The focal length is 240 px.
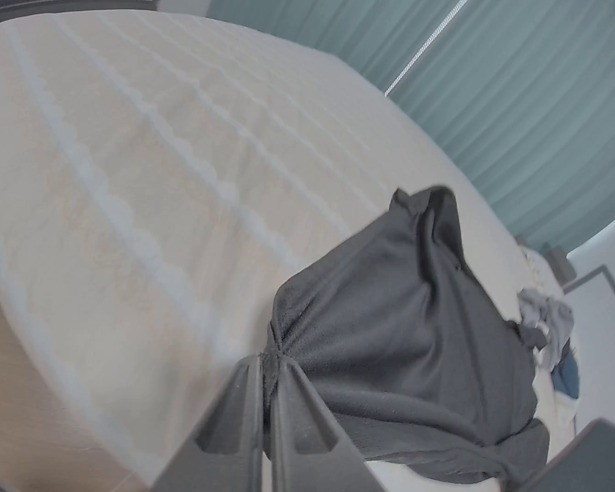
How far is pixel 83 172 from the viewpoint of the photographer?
4.22 inches

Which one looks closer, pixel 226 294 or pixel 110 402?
pixel 110 402

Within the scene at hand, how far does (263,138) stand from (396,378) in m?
0.25

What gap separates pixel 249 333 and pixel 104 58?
1.051 feet

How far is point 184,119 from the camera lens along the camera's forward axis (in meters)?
0.18

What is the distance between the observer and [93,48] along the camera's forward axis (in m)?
0.16

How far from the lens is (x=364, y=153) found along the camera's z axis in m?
0.37

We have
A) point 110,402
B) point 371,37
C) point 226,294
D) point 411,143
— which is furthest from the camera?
point 371,37

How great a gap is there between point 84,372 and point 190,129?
0.644 ft

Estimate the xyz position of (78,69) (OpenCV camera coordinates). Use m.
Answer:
(-0.219, -0.177, 0.132)

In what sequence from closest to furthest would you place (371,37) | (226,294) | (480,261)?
(226,294)
(480,261)
(371,37)

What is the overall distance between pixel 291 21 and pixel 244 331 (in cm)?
193.8

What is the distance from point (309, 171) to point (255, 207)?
3.75 inches

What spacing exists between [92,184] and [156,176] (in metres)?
0.04

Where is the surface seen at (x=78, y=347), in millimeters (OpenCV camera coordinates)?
(-102, 49, 74)

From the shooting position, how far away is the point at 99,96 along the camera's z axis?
0.14 m

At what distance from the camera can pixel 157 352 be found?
96 mm

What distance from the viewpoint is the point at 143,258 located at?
0.11 m

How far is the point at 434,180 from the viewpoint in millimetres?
560

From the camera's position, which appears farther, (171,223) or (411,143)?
(411,143)

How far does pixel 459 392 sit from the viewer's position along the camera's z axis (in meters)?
0.20

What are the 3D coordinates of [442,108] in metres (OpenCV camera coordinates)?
(0.839, -0.804, 1.251)

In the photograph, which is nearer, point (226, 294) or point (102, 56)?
point (226, 294)
